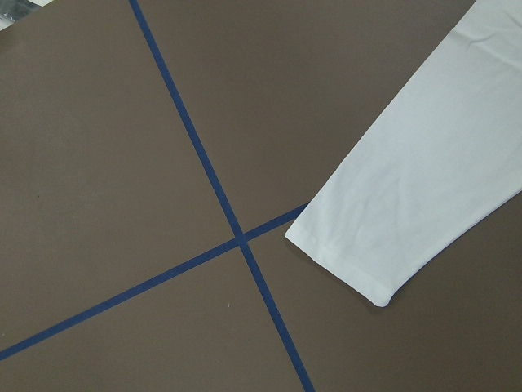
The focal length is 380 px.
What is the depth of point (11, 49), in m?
0.504
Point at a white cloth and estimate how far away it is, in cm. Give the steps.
Pixel: (435, 163)
Endpoints: (388, 105), (504, 202)
Span in the image = √((504 - 388)² + (202 - 105)²) = 151 px
Physical span ≈ 15.7 cm
Depth = focal length × physical span / span in the image = 380 × 15.7 / 151 = 39.5 cm
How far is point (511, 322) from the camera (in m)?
0.378
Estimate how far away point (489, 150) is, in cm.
40.2
